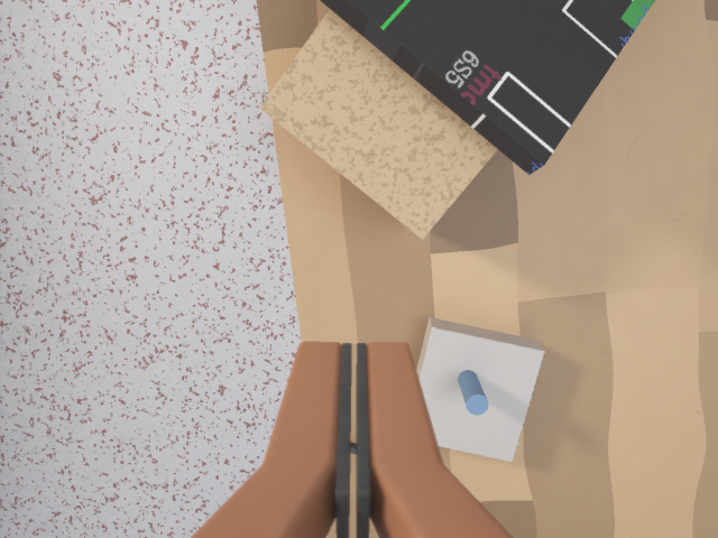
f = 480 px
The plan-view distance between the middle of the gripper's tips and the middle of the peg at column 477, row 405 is 91 millimetres.
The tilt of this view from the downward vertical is 12 deg.
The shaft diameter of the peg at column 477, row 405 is 11 millimetres.
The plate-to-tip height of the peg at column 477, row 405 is 31 millimetres.
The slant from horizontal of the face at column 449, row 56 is 28 deg.
